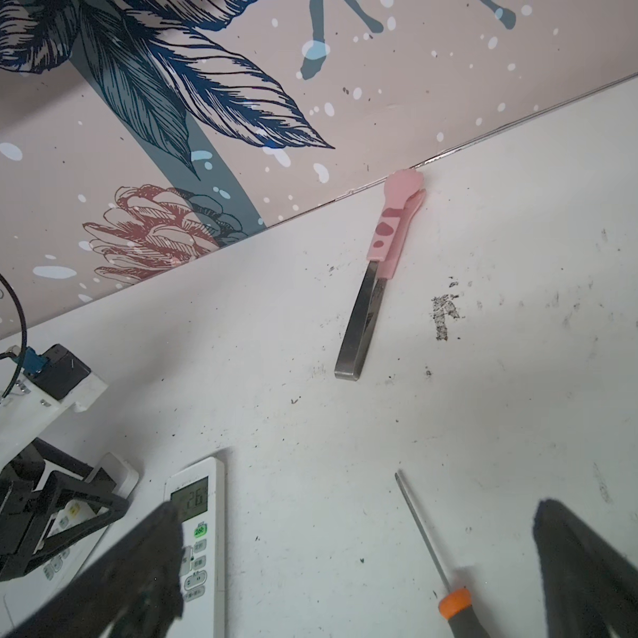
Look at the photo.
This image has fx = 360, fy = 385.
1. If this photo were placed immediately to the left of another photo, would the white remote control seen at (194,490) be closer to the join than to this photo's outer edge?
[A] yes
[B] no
B
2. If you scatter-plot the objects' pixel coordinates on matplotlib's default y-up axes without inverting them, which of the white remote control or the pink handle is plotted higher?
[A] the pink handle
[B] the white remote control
B
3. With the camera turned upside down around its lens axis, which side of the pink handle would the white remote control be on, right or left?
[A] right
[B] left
A
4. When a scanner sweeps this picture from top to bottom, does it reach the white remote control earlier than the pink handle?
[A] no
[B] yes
A
